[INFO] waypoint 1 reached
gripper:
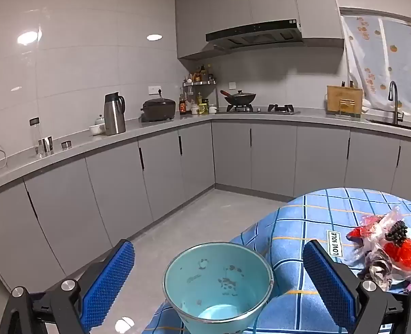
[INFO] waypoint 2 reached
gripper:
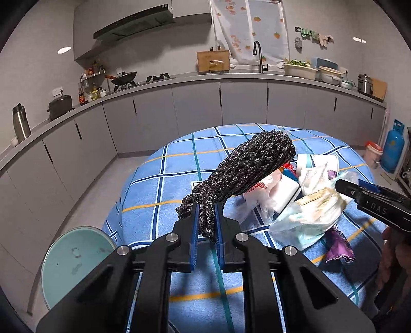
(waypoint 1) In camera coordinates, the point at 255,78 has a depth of 7 feet.
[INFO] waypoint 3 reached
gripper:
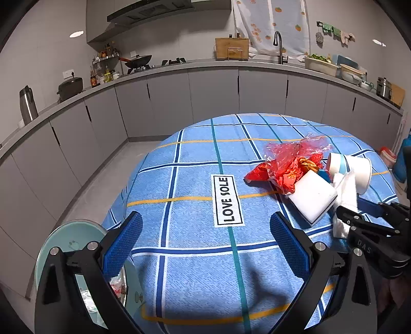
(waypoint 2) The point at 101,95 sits 5 feet from the camera.
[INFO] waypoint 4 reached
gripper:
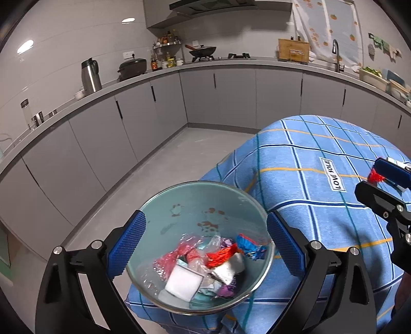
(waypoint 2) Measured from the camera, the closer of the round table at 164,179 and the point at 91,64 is the round table at 164,179.
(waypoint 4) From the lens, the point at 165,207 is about 1 foot away.
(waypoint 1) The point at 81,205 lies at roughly 3 feet from the camera.
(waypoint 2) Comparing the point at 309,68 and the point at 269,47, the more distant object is the point at 269,47.
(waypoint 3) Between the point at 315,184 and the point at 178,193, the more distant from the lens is the point at 178,193.
